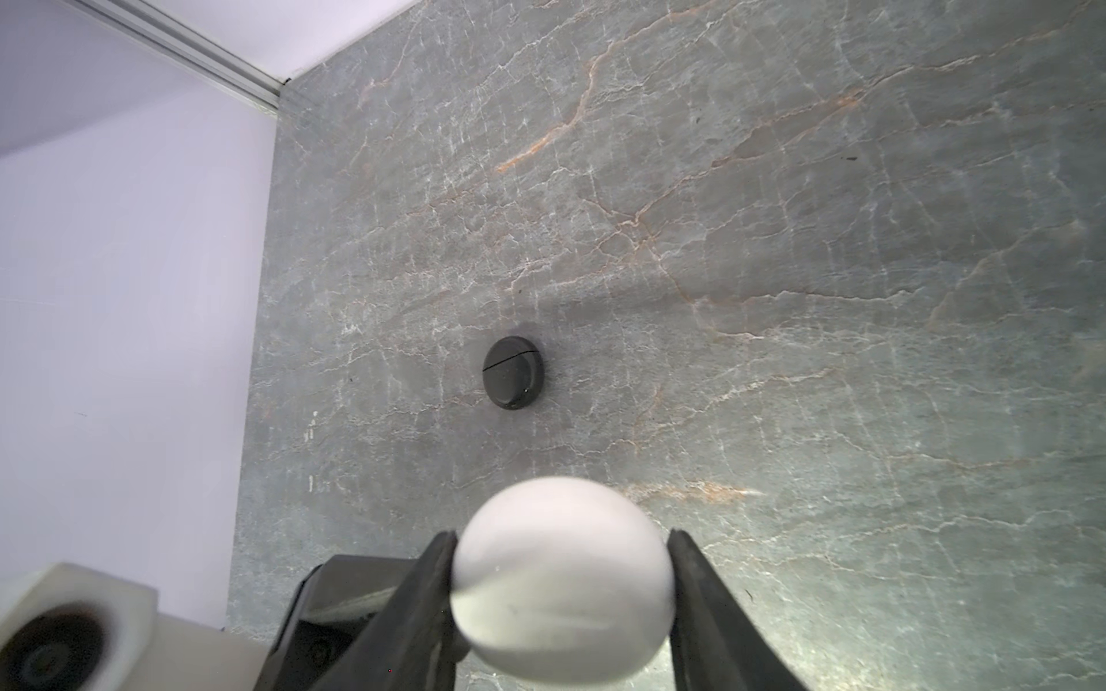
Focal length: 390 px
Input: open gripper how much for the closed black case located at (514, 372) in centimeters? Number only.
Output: 4.8
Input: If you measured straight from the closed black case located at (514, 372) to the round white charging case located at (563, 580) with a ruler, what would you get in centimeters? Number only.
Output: 20.1
